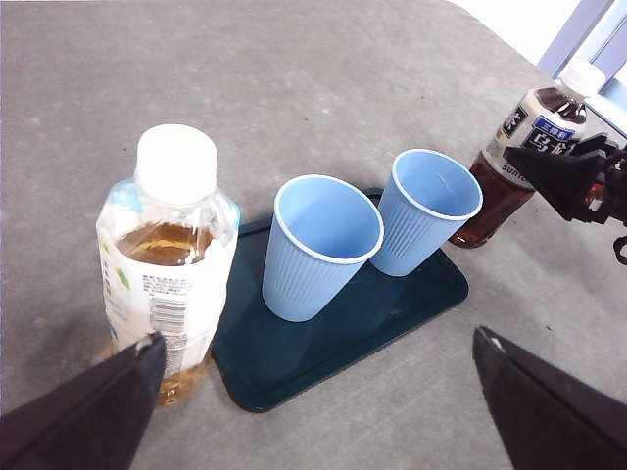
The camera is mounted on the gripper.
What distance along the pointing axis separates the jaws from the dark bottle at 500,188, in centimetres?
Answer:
31.9 centimetres
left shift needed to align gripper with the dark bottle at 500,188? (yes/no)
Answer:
No
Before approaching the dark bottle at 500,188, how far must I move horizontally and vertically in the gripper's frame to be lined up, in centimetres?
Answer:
17.4 centimetres to the right; 3.8 centimetres down
